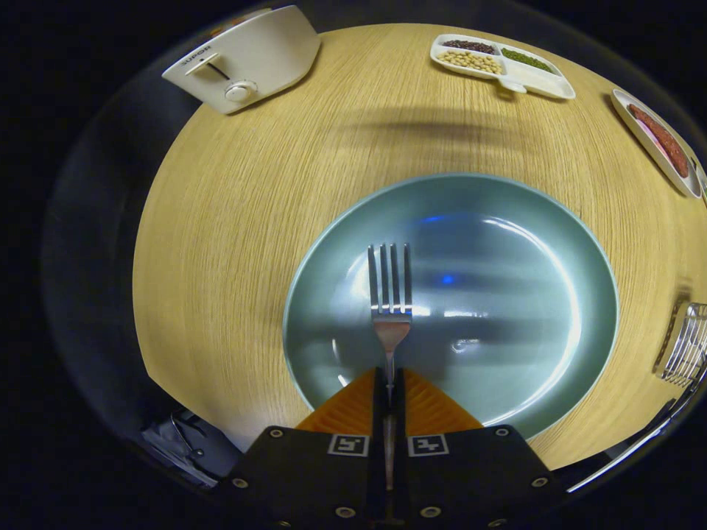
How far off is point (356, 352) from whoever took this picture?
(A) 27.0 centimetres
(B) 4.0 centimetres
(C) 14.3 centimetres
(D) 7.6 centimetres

C

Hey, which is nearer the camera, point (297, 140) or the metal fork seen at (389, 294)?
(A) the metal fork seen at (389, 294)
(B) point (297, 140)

A

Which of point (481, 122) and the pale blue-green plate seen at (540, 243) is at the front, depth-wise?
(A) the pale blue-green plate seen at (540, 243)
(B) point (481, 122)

A

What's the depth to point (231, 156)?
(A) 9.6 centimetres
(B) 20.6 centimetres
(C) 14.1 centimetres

B

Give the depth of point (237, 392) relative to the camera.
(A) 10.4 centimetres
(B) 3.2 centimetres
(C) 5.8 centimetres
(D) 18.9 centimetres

D

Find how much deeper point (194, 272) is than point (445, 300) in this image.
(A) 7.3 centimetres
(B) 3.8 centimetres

A

